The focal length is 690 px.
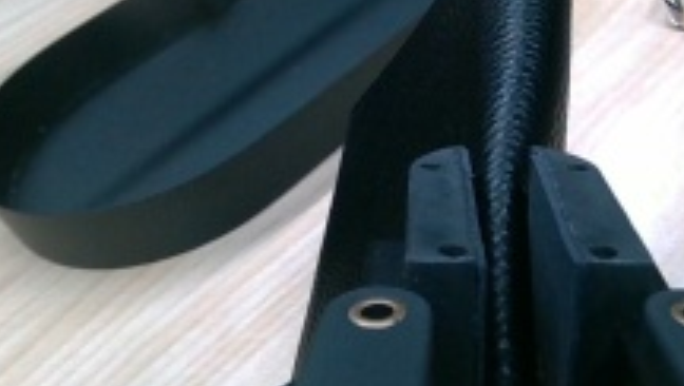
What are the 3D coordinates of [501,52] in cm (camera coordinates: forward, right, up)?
(14.7, 3.5, 3.1)

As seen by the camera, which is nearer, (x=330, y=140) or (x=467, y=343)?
(x=467, y=343)

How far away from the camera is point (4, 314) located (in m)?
0.267

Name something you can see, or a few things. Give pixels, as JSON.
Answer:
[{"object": "black textured case", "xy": [505, 26]}]

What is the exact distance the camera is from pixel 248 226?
10.40 inches

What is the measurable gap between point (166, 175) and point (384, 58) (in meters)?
0.105

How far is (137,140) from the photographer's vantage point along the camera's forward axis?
1.063 feet

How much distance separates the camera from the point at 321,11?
36.2 cm

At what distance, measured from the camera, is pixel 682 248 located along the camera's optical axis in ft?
0.664

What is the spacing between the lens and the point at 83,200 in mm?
303

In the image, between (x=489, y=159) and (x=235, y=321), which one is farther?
(x=235, y=321)

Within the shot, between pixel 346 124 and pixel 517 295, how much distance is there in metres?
0.186

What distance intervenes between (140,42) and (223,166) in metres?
0.153

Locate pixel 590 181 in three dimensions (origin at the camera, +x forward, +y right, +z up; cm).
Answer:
(9.2, 3.4, 0.2)

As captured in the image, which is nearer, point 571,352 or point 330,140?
point 571,352

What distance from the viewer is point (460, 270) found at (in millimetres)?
77

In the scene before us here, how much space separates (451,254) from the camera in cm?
8.0

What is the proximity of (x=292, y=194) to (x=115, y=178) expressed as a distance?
0.283 ft
